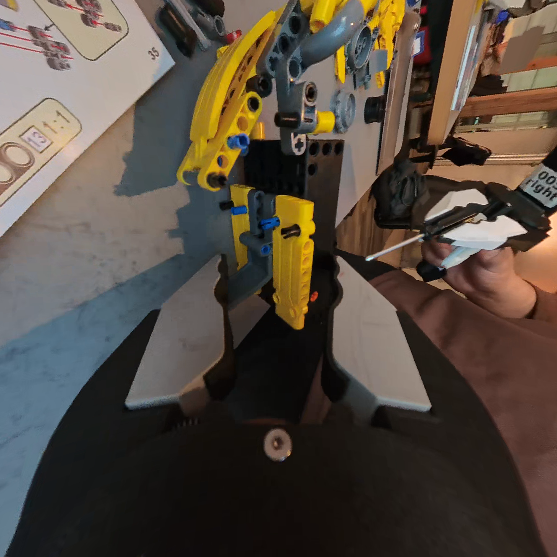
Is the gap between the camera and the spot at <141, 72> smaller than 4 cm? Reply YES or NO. NO
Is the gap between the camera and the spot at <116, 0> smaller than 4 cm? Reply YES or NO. NO
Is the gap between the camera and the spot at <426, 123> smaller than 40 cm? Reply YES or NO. NO
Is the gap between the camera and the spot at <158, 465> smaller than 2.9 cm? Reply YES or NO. NO
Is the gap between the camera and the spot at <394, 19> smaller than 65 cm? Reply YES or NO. YES
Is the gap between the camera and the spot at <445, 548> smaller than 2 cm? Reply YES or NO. NO
